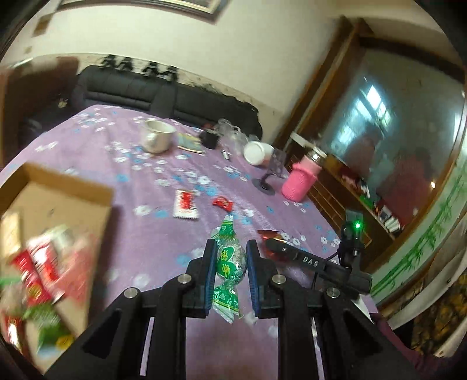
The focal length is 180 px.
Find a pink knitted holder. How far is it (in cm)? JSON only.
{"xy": [300, 180], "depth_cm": 51.2}
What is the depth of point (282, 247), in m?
0.259
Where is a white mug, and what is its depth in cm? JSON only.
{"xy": [158, 134], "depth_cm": 37.0}
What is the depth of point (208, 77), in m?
1.377
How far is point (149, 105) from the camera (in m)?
1.175
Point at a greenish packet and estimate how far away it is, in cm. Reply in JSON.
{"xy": [231, 268], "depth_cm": 10.5}
